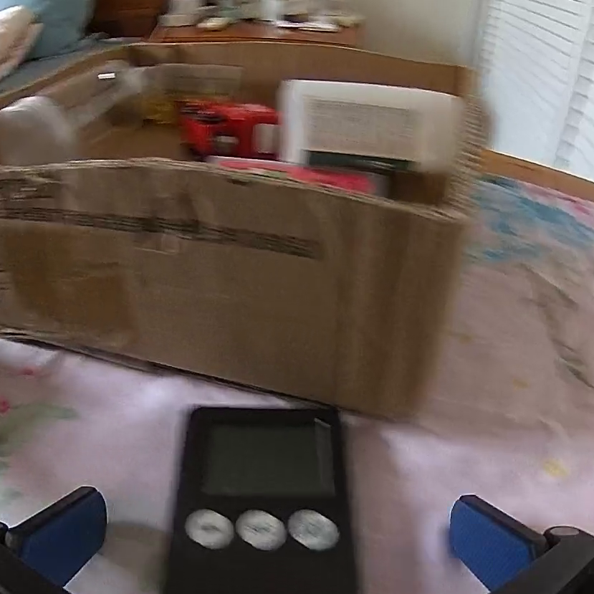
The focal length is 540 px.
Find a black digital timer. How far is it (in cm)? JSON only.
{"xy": [264, 506], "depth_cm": 14.7}
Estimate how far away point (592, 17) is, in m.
0.491
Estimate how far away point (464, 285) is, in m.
0.236
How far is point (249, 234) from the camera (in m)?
0.138
